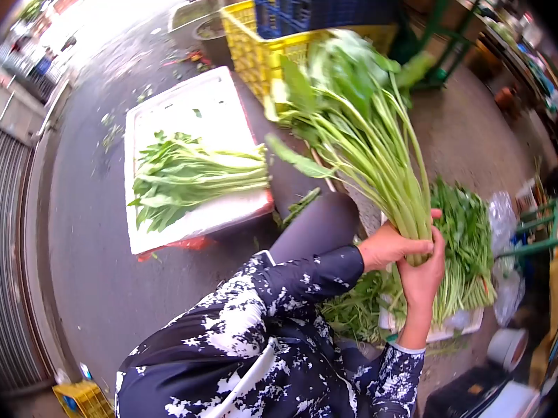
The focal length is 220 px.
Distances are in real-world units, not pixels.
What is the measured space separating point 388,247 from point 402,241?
0.072 feet

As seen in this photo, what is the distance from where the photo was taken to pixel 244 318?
0.720ft

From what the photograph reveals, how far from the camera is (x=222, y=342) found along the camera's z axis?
0.537 ft

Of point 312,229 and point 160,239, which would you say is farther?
point 160,239

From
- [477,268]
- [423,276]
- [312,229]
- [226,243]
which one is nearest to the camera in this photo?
[423,276]

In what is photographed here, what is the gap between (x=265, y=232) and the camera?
0.937 metres

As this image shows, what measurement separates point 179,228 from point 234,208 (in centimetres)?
16.6

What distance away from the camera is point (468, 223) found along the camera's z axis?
0.516 metres

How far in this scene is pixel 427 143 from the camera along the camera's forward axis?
78.0 cm

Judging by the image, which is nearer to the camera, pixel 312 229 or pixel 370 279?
pixel 312 229

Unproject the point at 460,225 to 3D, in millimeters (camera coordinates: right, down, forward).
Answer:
(613, 48, 532)

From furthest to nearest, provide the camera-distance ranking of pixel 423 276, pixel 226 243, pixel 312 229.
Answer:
pixel 226 243 → pixel 312 229 → pixel 423 276

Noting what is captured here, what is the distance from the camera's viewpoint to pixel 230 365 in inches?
5.24

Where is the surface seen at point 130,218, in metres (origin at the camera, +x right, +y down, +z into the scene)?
(-0.456, 0.024, 0.549)

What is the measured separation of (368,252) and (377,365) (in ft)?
0.963

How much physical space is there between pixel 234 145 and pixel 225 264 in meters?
0.544

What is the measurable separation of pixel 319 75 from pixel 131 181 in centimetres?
64.0

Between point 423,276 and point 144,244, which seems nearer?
point 423,276

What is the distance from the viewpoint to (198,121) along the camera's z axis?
0.652 meters

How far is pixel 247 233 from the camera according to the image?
91.1 centimetres

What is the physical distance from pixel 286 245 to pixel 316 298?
0.453ft

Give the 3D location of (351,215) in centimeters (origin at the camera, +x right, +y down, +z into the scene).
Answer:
(14.6, 1.3, 41.4)

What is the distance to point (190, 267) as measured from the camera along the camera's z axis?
883 mm
